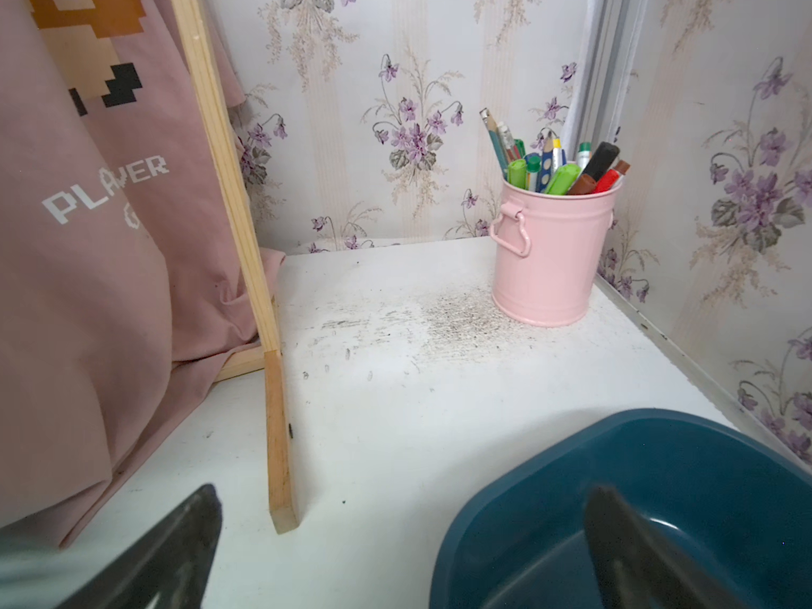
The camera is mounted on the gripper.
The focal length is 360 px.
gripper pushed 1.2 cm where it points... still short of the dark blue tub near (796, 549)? Yep
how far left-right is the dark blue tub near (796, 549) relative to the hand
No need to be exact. 0.17 m right, more or less.
